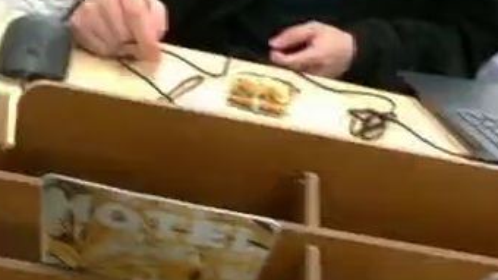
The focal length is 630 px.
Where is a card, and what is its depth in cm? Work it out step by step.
Pixel: (158, 242)
Edges: (41, 217), (264, 263)
Size in pixels = sqrt((264 - 41)^2 + (263 - 217)^2) = 228 px
Physical size: about 5.7 cm
Depth = focal length * physical size / size in pixels = 630 * 5.7 / 228 = 15.8 cm
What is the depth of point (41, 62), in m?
0.494
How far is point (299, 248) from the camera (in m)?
0.181
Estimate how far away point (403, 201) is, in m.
0.206
